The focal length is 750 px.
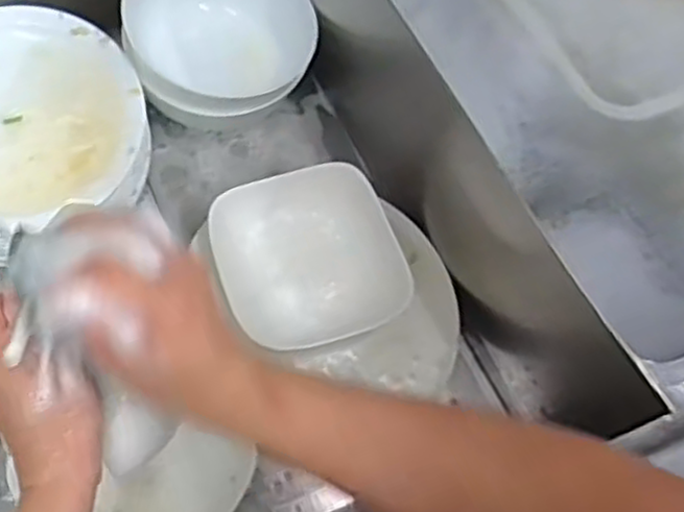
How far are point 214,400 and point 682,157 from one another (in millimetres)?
526

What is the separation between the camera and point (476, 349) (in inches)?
28.33

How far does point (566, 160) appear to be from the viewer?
698 millimetres

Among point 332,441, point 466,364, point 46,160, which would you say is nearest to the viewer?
point 332,441

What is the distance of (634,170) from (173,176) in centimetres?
40.2

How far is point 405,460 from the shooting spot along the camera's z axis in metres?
0.368

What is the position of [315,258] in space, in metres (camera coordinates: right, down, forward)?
(-0.027, -0.001, 0.673)

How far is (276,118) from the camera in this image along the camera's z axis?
774 millimetres

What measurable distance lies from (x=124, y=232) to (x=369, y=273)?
325 mm

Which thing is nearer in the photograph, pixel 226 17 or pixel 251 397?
pixel 251 397

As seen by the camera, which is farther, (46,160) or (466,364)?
(466,364)

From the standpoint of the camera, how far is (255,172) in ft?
2.441

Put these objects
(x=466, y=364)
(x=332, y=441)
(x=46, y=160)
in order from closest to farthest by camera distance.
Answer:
(x=332, y=441), (x=46, y=160), (x=466, y=364)

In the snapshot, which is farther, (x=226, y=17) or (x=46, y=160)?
(x=226, y=17)

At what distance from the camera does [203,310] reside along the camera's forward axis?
36.8 centimetres

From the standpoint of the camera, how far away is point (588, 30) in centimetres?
73.2

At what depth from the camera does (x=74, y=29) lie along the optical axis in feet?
2.153

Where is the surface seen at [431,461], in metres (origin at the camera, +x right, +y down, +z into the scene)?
(0.033, 0.086, 0.365)

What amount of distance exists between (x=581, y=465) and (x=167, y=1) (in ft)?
1.773

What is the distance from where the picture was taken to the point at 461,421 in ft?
1.205

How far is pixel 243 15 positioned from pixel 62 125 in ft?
0.716

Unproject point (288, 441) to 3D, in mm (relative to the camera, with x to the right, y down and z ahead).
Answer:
(-29, 86, 379)

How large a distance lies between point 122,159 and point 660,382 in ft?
1.352
